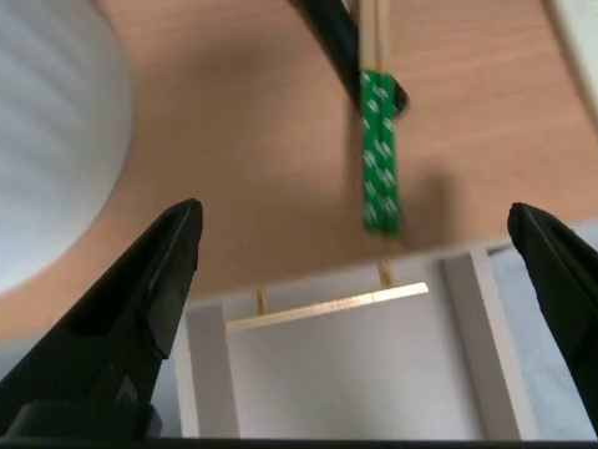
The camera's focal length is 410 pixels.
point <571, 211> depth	17.6 centimeters
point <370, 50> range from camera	19.8 centimeters
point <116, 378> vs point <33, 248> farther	Point <33, 248>
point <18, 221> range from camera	17.1 centimeters
